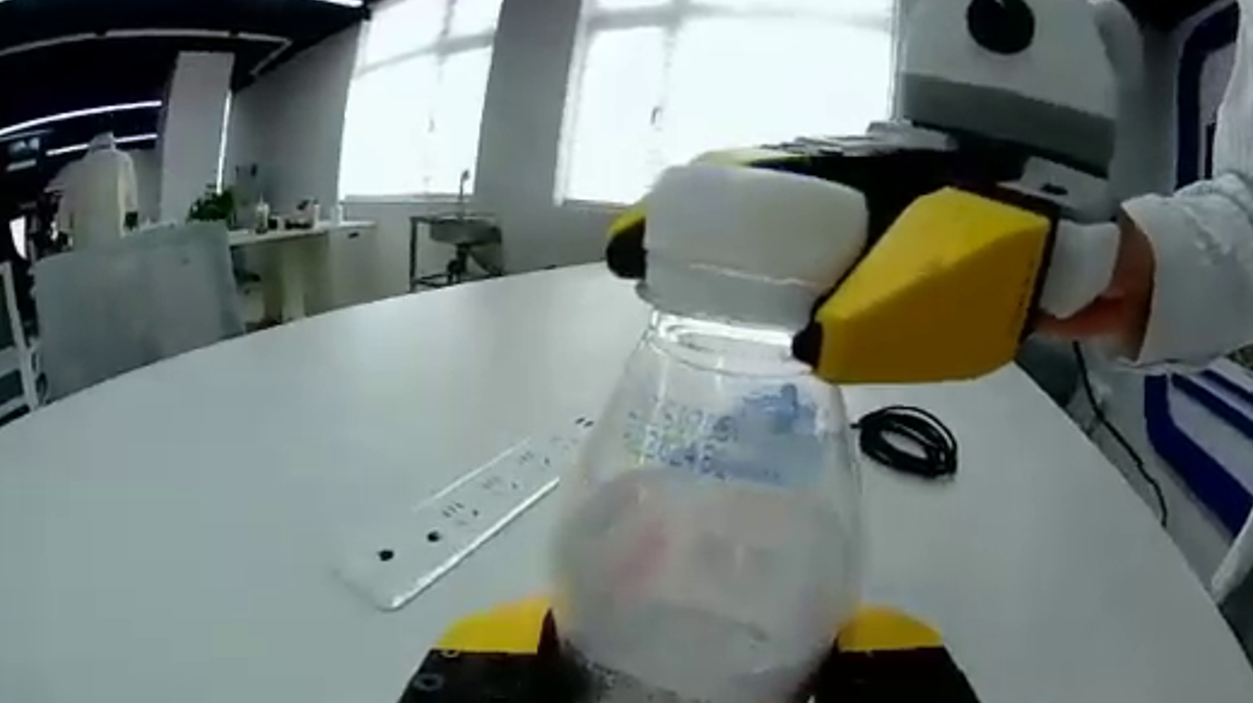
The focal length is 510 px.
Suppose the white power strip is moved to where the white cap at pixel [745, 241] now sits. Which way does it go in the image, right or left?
right
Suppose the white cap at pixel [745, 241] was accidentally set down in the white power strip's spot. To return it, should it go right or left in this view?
right
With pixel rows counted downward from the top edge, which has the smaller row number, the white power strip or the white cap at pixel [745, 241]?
the white cap
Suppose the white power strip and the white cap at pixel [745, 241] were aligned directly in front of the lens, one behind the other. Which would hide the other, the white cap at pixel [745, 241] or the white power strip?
the white cap
